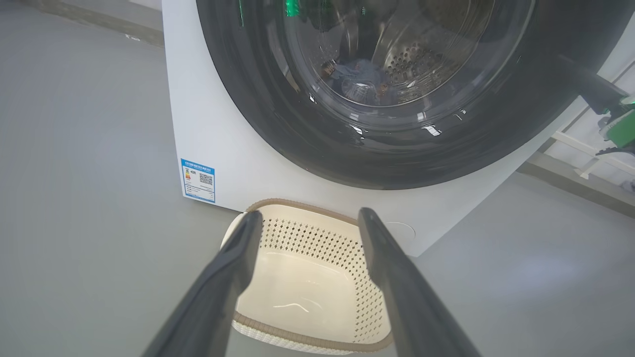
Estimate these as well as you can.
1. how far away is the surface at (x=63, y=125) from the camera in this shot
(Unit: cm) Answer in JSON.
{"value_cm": 57.9}
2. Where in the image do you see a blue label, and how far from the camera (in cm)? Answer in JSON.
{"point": [198, 180], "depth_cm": 48.7}
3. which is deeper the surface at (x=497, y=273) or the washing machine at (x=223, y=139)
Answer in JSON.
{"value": "surface at (x=497, y=273)"}
